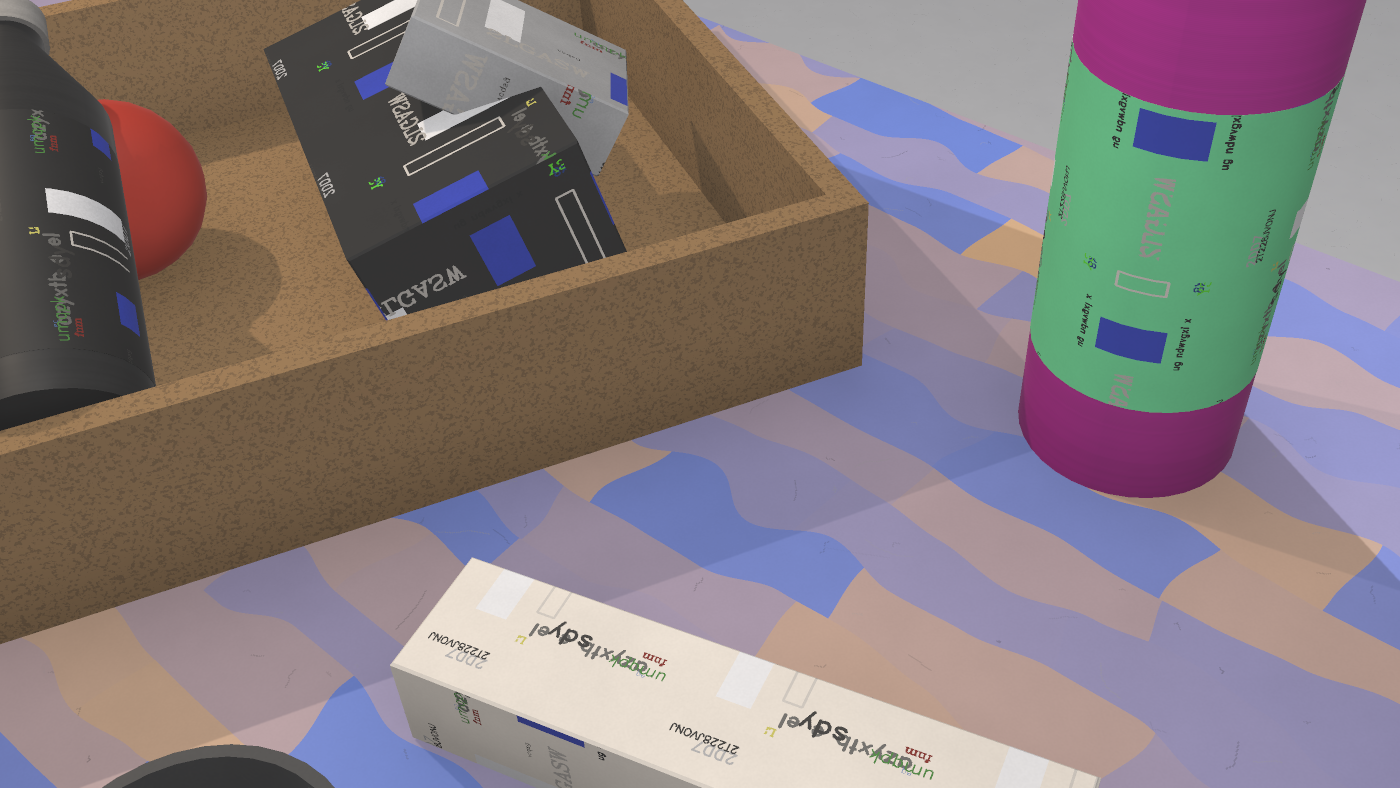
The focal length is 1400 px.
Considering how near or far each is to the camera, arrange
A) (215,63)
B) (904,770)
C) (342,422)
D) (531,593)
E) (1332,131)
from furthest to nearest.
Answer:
(1332,131), (215,63), (342,422), (531,593), (904,770)

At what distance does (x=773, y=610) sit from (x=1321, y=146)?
21.5 centimetres

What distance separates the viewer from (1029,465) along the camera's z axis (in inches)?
19.39

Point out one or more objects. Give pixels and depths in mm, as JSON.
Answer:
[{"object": "box", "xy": [512, 61], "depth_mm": 520}]

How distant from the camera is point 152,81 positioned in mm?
656

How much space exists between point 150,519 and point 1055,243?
0.988ft

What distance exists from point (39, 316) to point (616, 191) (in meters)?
0.263

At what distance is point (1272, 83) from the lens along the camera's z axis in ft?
1.219

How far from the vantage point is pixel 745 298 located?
1.608 feet

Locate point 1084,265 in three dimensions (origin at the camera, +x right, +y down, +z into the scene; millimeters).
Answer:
(119, -40, 432)

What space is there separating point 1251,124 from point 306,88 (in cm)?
37.0

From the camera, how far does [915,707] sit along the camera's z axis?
42.1cm

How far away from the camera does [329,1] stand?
66.6 cm

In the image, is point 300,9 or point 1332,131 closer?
point 300,9

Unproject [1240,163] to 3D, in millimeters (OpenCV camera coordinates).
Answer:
(150, -64, 388)

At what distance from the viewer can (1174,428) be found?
0.457 m

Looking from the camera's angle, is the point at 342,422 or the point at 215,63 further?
the point at 215,63

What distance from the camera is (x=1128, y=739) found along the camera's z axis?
409mm
